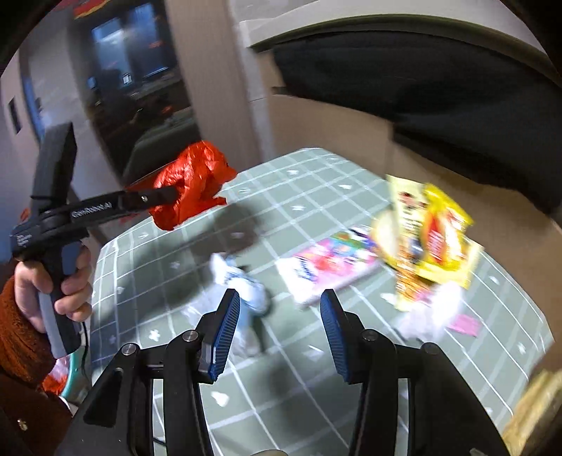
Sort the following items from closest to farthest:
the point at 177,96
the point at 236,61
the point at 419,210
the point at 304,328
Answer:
the point at 304,328 < the point at 419,210 < the point at 236,61 < the point at 177,96

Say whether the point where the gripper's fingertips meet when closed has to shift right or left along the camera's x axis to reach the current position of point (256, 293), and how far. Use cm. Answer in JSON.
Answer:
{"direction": "left", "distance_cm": 2.2}

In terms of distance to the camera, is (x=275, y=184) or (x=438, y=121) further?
(x=275, y=184)

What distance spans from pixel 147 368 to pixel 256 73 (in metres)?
0.766

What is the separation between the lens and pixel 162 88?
1.258 metres

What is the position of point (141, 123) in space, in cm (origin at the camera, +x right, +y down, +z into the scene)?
(-103.7, -86.1, 121.1)

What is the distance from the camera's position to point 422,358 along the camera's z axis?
0.059m

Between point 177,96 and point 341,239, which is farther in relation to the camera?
point 177,96

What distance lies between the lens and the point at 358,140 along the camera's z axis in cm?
38.4

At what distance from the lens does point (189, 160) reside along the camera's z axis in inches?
7.46

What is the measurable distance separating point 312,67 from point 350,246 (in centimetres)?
38.9

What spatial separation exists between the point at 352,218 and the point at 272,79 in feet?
1.722

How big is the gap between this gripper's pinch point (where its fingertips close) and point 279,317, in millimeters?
90

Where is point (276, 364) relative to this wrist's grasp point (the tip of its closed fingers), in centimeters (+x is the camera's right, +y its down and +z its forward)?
(-0.4, 8.0, 4.5)

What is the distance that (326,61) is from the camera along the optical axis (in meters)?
0.305

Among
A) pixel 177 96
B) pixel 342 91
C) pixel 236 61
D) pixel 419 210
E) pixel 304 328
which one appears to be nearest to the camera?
pixel 304 328

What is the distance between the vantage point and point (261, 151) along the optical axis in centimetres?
75.2

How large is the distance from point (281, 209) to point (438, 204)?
0.222 metres

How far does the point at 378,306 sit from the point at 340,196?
0.190 m

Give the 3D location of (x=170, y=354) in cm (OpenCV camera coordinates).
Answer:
(-3.9, 4.2, 6.3)

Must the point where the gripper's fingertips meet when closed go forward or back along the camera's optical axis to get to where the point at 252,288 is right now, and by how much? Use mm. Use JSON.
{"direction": "forward", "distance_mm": 60}

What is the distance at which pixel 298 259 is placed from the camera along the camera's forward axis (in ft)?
0.735

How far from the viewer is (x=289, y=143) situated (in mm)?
651

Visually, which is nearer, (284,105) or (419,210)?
(419,210)

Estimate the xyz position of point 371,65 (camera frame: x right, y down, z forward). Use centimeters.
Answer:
(14.2, -26.7, 23.1)

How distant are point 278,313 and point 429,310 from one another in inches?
5.81

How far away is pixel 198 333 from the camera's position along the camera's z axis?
77mm
